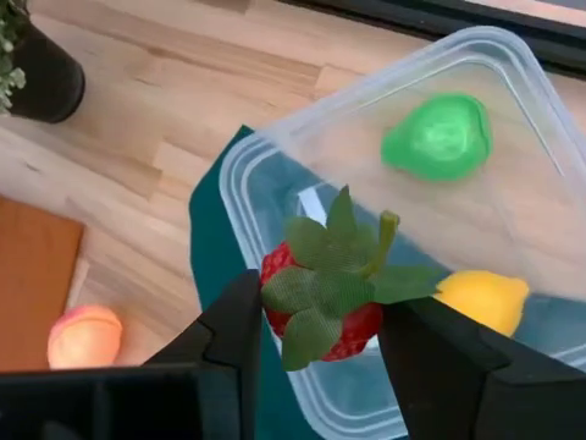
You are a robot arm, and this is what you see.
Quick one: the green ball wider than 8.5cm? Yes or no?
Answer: No
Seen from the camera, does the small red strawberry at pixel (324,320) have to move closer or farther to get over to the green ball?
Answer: farther
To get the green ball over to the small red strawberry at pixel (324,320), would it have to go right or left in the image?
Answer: left
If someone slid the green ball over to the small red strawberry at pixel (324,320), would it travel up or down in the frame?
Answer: down
